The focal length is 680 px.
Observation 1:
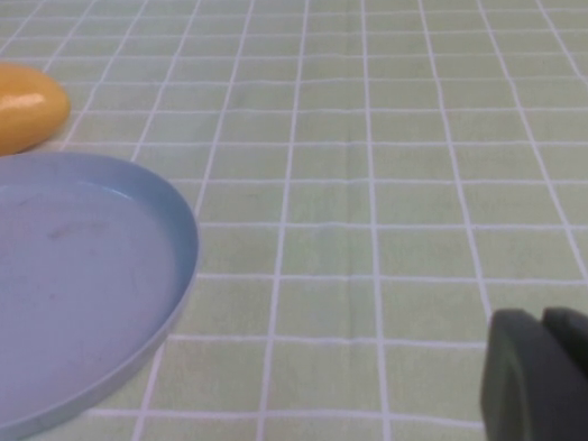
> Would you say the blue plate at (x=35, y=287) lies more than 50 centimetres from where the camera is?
no
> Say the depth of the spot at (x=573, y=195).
Maybe 39.9 centimetres.
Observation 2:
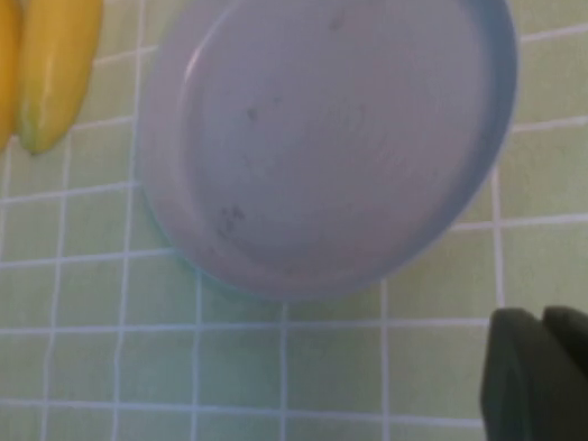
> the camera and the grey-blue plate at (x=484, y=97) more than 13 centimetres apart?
yes
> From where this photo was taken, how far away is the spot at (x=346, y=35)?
Roughly 34.2 centimetres from the viewpoint.
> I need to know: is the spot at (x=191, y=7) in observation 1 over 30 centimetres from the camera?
yes
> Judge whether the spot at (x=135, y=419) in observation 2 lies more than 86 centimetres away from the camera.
no
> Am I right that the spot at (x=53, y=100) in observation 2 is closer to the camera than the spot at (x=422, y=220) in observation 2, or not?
no
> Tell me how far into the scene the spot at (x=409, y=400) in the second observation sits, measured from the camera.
Looks like 29.5 centimetres.
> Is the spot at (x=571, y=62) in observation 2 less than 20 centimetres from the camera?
no
